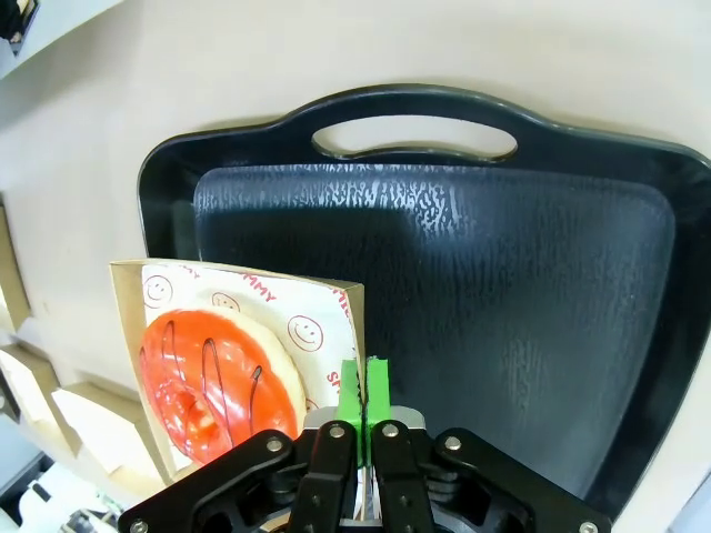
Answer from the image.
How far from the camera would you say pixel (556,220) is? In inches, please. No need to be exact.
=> 6 in
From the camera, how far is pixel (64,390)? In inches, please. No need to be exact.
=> 12 in
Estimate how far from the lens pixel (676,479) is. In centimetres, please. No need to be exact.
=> 19 cm
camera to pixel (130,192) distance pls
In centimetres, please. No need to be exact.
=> 22 cm
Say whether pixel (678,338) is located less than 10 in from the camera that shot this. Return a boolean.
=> true
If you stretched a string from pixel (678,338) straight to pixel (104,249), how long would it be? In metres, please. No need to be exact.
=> 0.35 m
